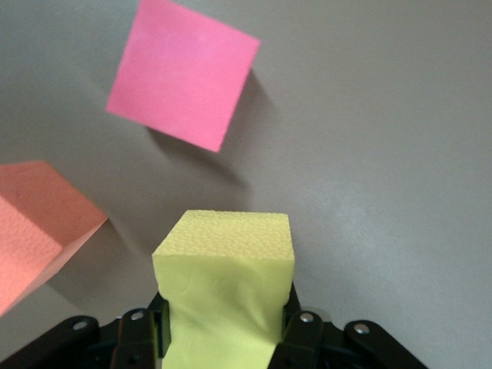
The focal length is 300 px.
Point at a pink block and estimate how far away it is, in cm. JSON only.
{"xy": [185, 65], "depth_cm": 14.4}
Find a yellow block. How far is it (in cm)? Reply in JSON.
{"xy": [224, 263], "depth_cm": 12.2}
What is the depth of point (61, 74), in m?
0.196
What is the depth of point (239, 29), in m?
0.198
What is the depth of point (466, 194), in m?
0.229
